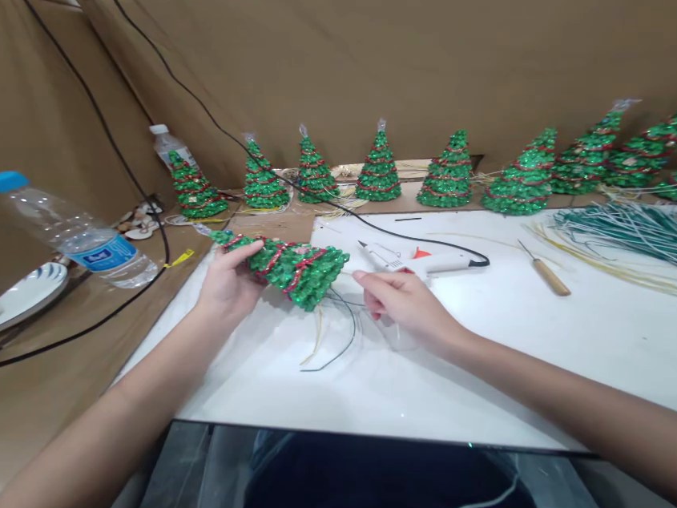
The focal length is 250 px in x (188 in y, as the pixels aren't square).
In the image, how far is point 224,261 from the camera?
24.5cm

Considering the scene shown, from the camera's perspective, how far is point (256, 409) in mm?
235

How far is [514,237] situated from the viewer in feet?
1.343

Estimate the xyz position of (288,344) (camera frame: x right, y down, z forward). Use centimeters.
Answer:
(-5.6, 13.2, 28.4)

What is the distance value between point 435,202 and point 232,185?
502mm

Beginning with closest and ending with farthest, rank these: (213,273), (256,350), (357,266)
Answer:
(213,273) → (256,350) → (357,266)

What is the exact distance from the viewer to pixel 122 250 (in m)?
0.323

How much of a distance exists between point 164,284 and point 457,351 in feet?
1.305

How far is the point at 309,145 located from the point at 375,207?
205 mm

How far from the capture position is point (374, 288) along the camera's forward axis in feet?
0.807

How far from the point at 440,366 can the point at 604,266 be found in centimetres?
28.8

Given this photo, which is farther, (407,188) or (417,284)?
(407,188)

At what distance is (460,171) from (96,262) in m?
0.576

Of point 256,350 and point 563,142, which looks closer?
point 256,350

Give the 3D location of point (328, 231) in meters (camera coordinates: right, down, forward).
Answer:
(-0.019, -0.056, 0.462)

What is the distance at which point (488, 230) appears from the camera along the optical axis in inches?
16.93

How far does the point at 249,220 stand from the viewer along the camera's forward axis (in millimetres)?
500

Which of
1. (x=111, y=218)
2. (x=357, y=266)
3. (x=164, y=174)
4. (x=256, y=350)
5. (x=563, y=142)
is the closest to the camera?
(x=256, y=350)

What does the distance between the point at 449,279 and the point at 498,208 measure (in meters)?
0.237

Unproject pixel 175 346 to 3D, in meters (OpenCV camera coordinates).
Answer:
(-0.144, 0.108, 0.220)

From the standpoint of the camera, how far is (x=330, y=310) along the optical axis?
12.54 inches

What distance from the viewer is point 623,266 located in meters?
0.352

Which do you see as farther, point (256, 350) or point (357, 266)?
point (357, 266)
